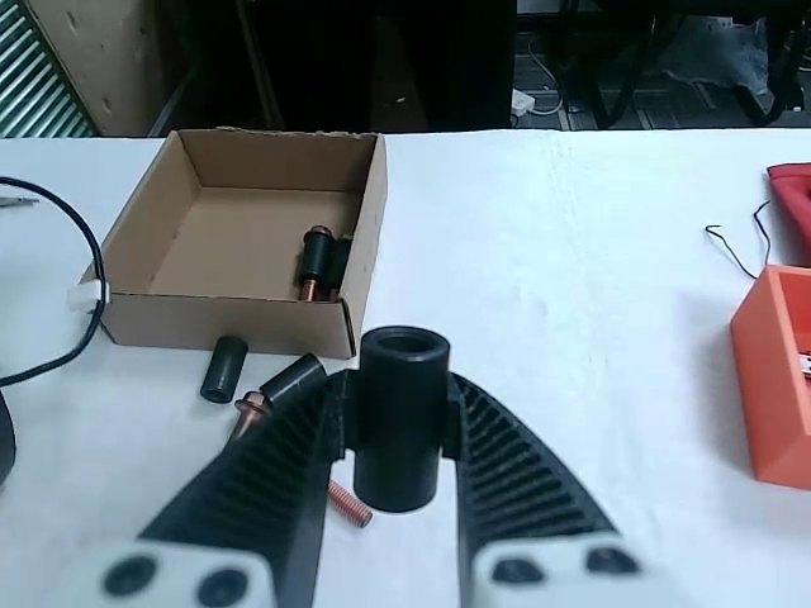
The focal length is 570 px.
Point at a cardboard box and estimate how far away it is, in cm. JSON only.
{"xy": [204, 246], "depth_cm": 39.5}
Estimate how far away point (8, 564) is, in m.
0.264
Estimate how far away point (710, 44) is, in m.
1.676
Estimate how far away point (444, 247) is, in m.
0.387
